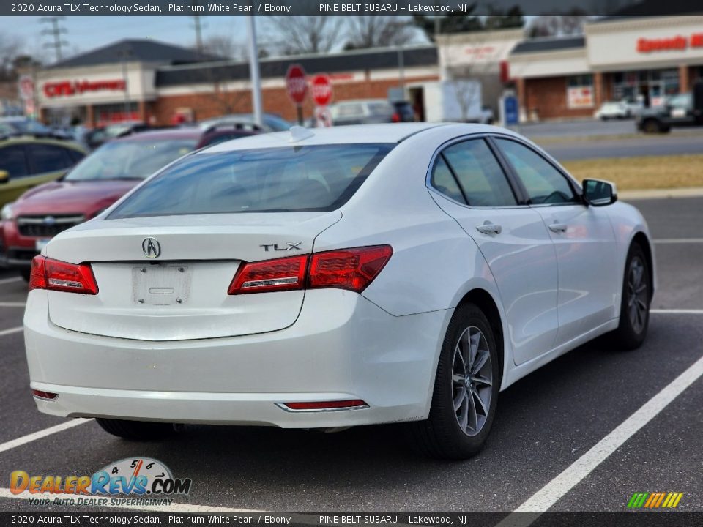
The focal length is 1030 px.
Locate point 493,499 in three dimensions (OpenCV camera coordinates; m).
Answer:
(0.60, 0.99, 4.30)

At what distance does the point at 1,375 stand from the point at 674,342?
4768 mm

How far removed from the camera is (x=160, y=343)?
14.1 feet

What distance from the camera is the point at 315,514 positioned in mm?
4227

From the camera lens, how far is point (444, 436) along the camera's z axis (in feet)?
15.1

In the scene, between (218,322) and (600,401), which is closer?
(218,322)

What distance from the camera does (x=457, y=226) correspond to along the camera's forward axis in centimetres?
493

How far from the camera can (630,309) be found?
22.9 feet

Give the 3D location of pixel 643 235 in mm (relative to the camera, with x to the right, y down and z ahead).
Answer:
(2041, -197, 7188)

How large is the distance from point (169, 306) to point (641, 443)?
238 centimetres

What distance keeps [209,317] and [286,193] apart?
2.84 ft

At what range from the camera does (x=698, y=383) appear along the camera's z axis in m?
6.12

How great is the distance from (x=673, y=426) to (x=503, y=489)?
1.29 m

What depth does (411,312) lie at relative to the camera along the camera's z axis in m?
4.37

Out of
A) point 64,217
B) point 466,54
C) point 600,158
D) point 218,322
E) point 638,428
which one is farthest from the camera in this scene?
point 466,54

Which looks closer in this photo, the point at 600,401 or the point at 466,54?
the point at 600,401

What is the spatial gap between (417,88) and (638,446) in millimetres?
65419

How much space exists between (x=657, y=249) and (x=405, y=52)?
6578cm

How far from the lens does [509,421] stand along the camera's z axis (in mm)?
5488

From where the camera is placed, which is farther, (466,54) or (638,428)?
(466,54)

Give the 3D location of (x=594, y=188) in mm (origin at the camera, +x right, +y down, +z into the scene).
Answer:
(1553, -479, 6555)

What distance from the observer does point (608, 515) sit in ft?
13.4

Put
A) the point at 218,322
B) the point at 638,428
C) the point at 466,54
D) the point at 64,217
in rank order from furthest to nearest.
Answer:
the point at 466,54
the point at 64,217
the point at 638,428
the point at 218,322
